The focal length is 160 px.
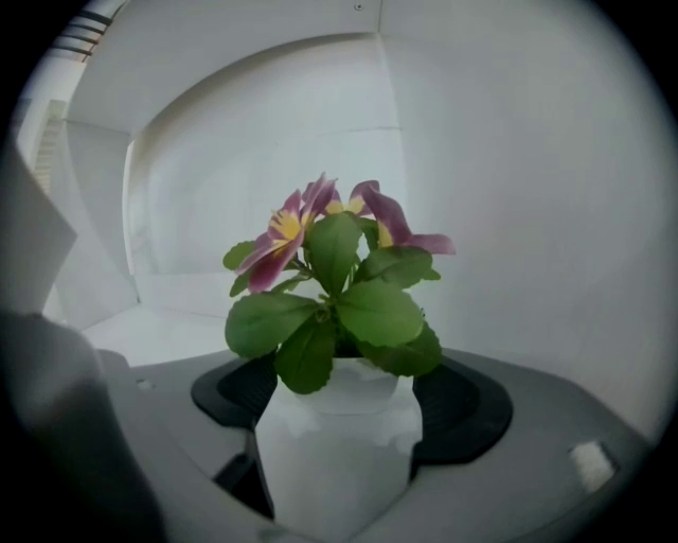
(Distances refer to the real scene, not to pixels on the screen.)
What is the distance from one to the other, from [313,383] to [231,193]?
0.309 metres

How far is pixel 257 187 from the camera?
0.225 meters

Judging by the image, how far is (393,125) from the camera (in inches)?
6.96

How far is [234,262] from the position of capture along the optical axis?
8.1 centimetres

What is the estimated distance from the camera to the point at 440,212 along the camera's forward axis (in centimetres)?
16.0

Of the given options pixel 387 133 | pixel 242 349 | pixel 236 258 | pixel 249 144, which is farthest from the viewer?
pixel 249 144

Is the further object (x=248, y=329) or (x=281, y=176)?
(x=281, y=176)

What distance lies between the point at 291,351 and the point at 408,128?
0.881 ft

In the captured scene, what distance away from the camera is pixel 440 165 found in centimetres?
13.7

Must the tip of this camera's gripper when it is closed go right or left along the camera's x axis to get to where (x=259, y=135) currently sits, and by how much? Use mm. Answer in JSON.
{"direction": "left", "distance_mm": 131}

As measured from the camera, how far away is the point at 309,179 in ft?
0.696

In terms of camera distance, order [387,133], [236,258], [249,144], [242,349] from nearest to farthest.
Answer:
1. [242,349]
2. [236,258]
3. [387,133]
4. [249,144]

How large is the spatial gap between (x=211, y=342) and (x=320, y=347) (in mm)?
341

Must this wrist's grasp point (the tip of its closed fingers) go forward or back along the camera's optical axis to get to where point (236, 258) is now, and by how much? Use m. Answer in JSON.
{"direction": "back", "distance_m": 0.025}

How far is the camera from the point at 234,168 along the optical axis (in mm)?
221

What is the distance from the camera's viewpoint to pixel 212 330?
25.3 cm

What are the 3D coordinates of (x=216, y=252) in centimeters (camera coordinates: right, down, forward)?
(-24.2, -3.2, 26.3)

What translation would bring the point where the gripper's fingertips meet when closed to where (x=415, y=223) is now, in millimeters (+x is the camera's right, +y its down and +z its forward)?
(106, -114, 90)

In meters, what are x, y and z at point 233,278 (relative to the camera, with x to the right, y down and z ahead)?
(-0.184, 0.016, 0.242)

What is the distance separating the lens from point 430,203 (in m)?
0.167

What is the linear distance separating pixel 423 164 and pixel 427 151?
0.68 inches

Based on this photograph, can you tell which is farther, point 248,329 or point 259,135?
point 259,135

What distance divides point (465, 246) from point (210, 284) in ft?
1.310

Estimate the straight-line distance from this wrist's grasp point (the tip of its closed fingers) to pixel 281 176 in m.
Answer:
0.239

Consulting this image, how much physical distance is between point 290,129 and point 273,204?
0.123 m

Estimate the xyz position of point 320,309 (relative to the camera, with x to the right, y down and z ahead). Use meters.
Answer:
(-0.010, 0.018, 0.072)

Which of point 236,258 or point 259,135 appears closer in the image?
point 236,258
